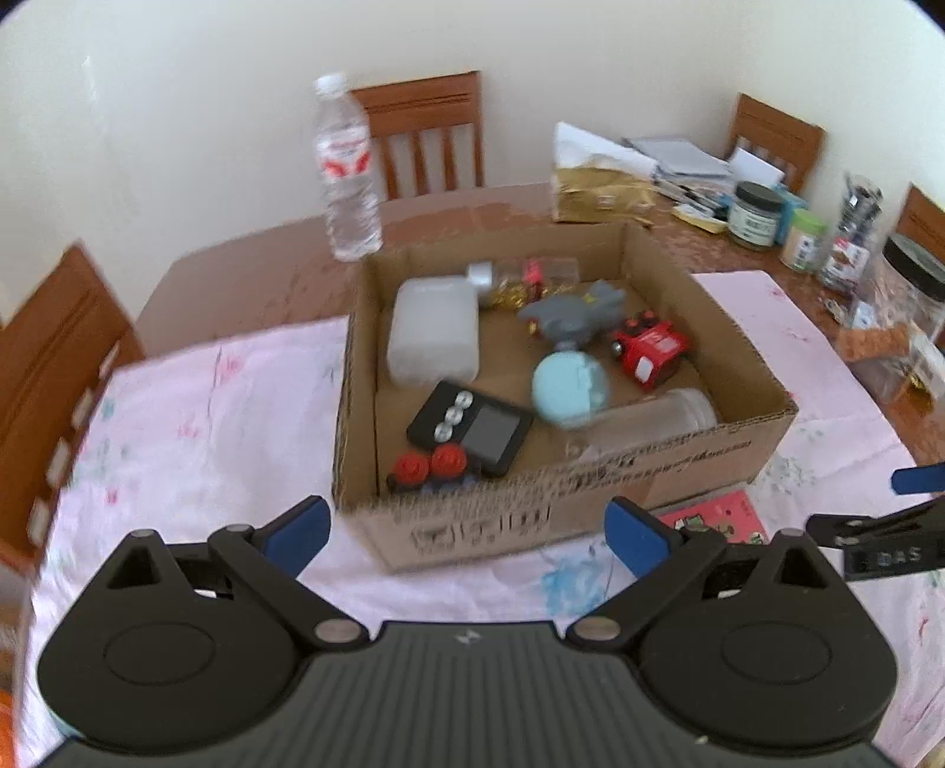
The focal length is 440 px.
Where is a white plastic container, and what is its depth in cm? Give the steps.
Pixel: (434, 331)
Edge pixels: (389, 331), (479, 329)
Size in the image = √((479 − 389)² + (331 − 329)²) = 90 px
Physical size ≈ 6.2 cm
Distance from the camera = focal length × physical size ÷ size in the image = 440 × 6.2 ÷ 90 = 30.3 cm
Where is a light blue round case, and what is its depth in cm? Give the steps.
Pixel: (569, 384)
Edge pixels: (531, 389), (609, 389)
Size in the image = 609 − 531 = 78 px
Physical size ≈ 5.1 cm
Distance from the camera = focal length × physical size ÷ size in the image = 440 × 5.1 ÷ 78 = 28.8 cm
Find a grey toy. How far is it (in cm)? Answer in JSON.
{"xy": [569, 316], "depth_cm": 29.7}
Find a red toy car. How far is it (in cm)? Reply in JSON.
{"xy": [650, 348], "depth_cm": 27.8}
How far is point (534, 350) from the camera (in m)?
0.332
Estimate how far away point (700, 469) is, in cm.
20.8
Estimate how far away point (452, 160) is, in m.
1.105
